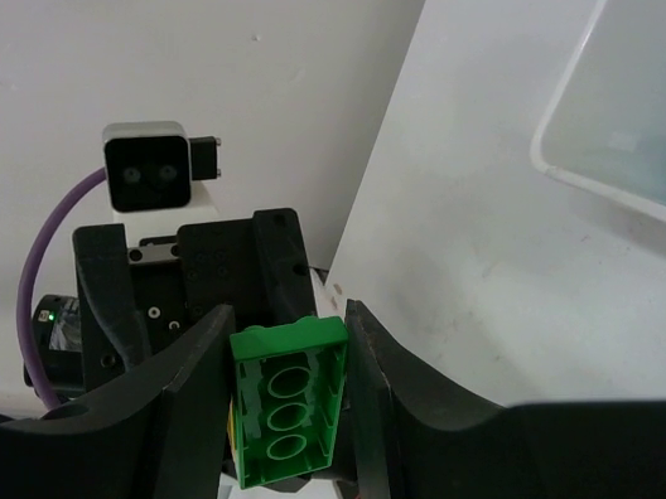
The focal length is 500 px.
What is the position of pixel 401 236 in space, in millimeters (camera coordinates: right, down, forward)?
(68, -13, 504)

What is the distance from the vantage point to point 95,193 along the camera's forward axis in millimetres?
600

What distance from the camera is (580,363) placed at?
0.29 m

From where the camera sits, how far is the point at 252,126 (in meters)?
0.64

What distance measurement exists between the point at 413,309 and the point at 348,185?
29.0 centimetres

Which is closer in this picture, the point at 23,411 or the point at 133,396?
the point at 133,396

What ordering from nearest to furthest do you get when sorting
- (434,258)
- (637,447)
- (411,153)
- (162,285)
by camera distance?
(637,447)
(162,285)
(434,258)
(411,153)

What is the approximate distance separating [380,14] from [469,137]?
0.28 meters

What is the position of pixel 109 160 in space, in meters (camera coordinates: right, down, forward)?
(-0.109, -0.043, 0.237)

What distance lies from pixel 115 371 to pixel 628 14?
0.26m

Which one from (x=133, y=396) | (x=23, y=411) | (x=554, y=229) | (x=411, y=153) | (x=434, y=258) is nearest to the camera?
(x=133, y=396)

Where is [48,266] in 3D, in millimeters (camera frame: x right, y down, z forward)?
(-363, 22, 616)

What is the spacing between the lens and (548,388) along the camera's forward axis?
0.30m

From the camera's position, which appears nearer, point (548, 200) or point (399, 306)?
point (548, 200)

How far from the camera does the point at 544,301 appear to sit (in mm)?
320

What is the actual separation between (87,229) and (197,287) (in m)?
0.06

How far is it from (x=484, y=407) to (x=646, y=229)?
0.24 m

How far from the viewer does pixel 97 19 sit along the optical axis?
53.5cm

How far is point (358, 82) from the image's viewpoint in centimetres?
65.1

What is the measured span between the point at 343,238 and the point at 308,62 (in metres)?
0.23

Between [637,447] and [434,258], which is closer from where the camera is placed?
[637,447]

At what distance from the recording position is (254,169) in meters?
0.66

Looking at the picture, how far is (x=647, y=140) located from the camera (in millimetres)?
227
